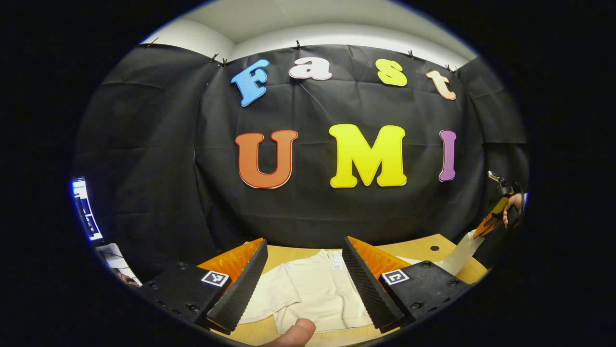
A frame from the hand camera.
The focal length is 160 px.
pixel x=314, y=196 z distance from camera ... 66.2 cm
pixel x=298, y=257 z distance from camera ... 61.0 cm
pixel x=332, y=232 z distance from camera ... 66.1 cm
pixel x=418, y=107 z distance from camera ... 57.8 cm
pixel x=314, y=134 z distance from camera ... 65.6 cm
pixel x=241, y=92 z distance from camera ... 70.4 cm
